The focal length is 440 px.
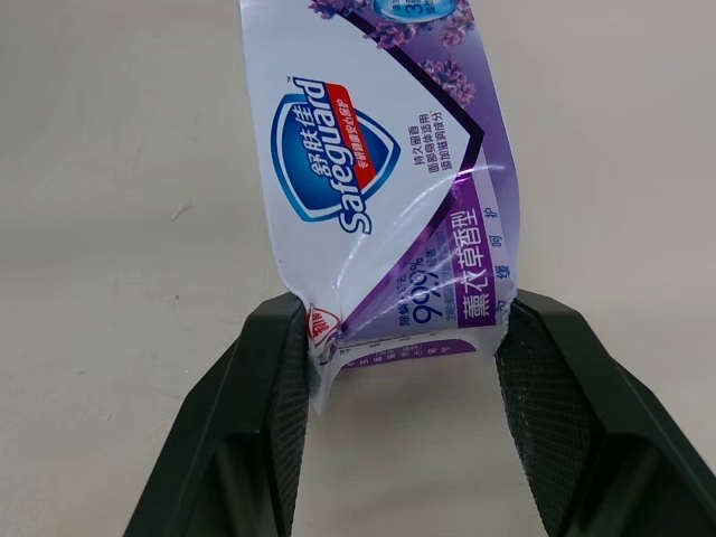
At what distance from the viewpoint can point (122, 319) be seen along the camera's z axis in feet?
0.38

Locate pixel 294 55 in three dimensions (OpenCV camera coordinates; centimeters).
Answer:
(-1.6, -5.2, 10.5)

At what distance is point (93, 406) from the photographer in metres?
0.11

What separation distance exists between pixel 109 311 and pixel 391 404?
0.08 m

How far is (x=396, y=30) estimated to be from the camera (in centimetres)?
10.3

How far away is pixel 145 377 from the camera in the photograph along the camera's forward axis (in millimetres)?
109

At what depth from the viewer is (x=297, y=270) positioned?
91 mm

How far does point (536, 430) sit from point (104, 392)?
0.326 ft

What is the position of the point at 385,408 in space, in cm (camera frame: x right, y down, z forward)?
(0.6, 3.1, 9.8)

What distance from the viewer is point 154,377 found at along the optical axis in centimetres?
10.9

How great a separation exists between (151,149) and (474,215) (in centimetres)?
10.6

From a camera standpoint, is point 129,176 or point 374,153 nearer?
point 374,153

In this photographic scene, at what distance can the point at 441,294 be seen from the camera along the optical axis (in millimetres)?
82

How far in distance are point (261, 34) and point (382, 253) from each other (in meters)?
0.07

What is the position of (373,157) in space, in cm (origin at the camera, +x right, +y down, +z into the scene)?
(0.3, -2.4, 9.4)

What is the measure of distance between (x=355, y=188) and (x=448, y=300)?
0.03 metres

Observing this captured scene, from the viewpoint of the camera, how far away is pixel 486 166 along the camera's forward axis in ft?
0.30

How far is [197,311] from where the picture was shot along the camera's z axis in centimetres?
11.7

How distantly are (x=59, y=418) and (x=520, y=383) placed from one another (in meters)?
0.11

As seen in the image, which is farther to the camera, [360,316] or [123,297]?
[123,297]
